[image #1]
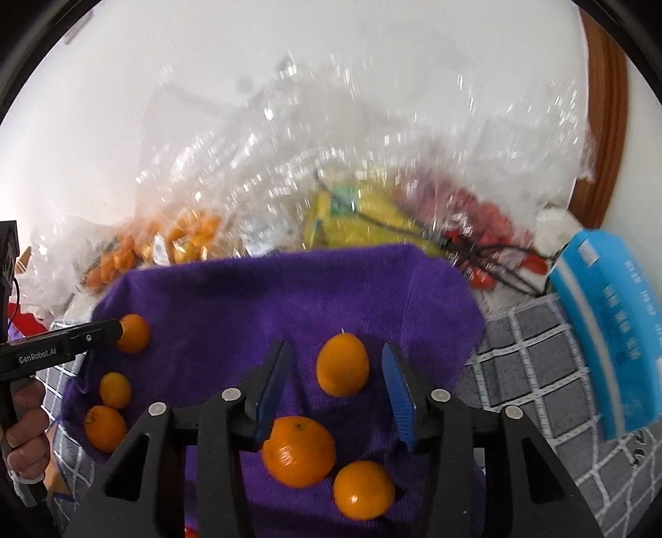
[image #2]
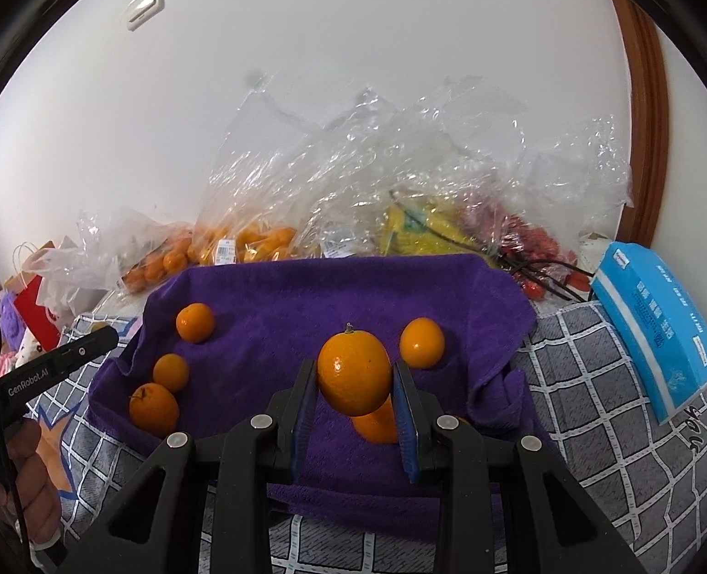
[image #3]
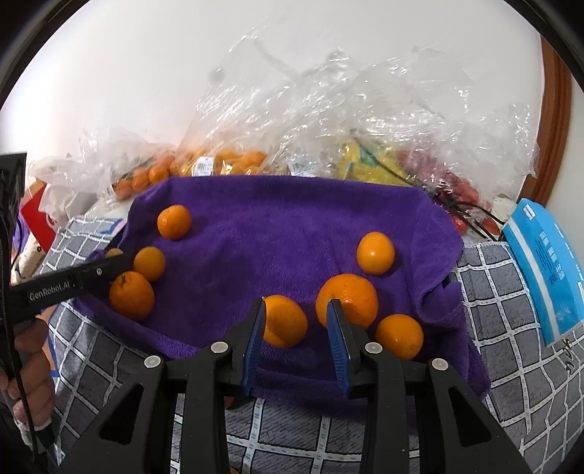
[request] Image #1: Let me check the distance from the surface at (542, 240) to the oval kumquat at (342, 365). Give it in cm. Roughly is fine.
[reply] approx. 26 centimetres
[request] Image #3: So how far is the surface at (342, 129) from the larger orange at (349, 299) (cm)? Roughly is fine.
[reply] approx. 22 centimetres
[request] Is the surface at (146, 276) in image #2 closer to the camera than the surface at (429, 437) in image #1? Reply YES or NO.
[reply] NO
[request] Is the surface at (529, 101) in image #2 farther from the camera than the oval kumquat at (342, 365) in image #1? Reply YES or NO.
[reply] YES
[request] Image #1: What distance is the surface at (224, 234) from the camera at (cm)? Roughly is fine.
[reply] approx. 24 centimetres
